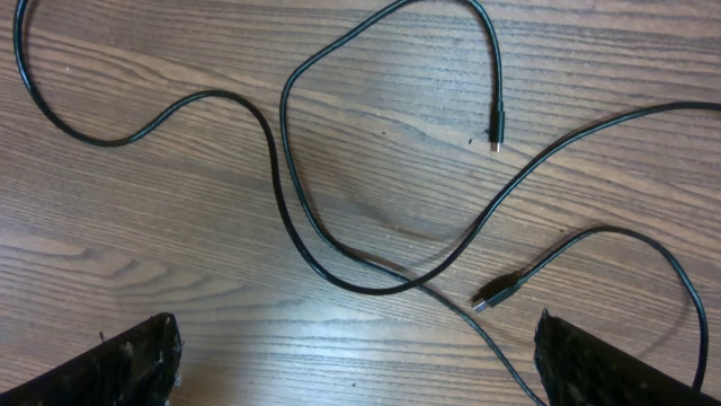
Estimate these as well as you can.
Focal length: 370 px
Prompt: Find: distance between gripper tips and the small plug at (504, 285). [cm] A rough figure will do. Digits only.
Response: 23

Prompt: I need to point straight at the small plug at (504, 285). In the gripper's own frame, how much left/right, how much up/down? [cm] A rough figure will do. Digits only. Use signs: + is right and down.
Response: [11, 11]

